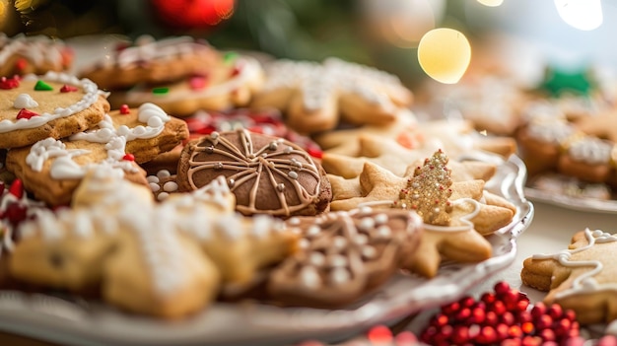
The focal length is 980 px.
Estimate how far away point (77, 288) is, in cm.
29.9
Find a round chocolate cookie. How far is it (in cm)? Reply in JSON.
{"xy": [256, 173], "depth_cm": 36.4}
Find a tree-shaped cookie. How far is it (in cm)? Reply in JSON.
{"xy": [147, 244], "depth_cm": 29.6}
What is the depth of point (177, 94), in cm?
44.9
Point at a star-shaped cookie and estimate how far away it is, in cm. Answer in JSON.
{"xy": [330, 94], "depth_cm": 48.1}
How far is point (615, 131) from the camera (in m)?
0.476
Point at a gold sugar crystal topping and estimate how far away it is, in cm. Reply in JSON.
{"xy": [429, 191], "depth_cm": 35.7}
